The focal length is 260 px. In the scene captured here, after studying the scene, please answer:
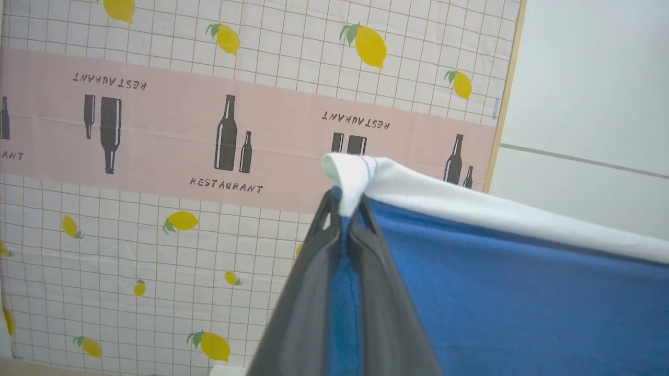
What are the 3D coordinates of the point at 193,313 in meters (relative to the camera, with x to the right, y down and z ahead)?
(-0.370, 0.358, 0.657)

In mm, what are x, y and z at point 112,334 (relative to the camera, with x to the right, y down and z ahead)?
(-588, 419, 640)

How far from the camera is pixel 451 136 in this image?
676 mm

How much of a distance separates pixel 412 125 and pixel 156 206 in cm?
66.9

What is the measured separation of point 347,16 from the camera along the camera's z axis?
60.3 cm

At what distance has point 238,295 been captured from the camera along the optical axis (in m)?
0.664

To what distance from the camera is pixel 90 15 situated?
1.750 ft

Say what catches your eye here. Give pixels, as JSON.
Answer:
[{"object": "garment", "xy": [496, 293]}]

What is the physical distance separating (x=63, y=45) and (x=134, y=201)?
0.381 metres

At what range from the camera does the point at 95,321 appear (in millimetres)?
630

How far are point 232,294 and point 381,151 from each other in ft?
1.772

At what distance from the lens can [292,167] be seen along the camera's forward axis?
63.6 cm

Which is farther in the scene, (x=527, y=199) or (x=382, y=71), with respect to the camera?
(x=527, y=199)

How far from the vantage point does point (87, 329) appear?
2.070ft

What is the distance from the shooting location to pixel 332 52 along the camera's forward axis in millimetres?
610

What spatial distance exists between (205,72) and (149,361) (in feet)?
2.564

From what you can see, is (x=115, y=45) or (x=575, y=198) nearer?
(x=115, y=45)

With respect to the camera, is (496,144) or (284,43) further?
(496,144)
